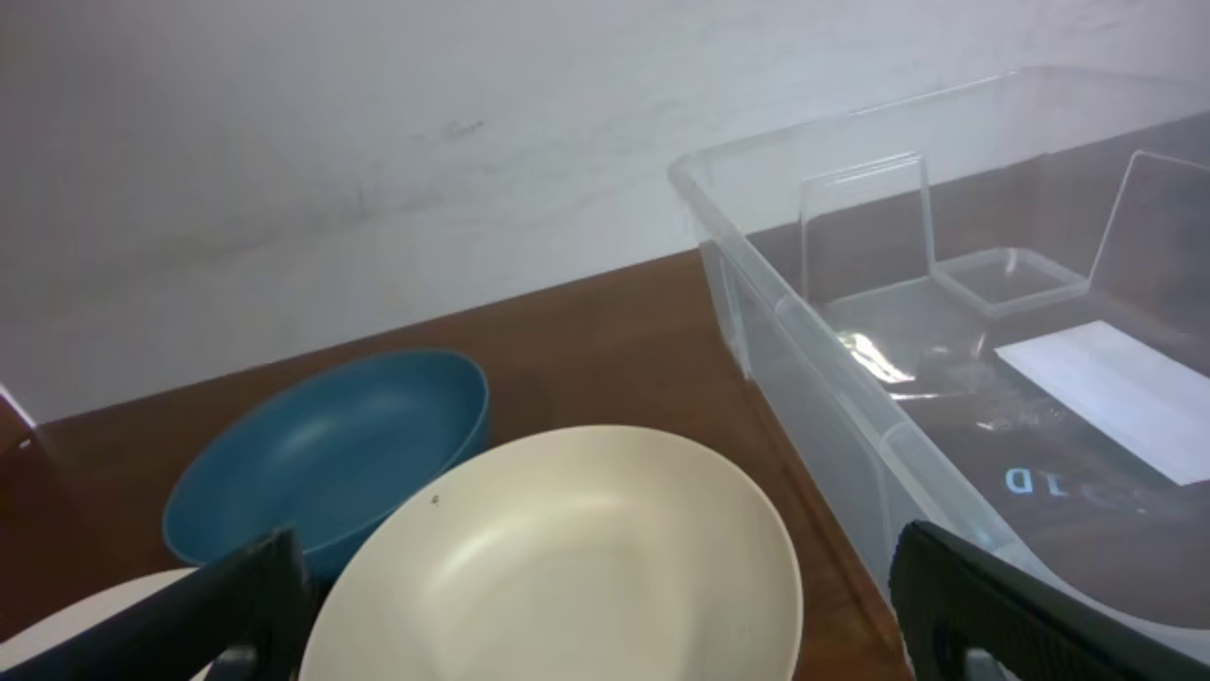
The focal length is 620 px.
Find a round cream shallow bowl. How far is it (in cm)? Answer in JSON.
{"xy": [587, 560], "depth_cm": 31.4}
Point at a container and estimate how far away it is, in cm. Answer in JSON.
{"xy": [955, 233], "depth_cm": 46.7}
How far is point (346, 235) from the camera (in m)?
0.571
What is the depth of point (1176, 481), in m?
0.274
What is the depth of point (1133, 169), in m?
0.358
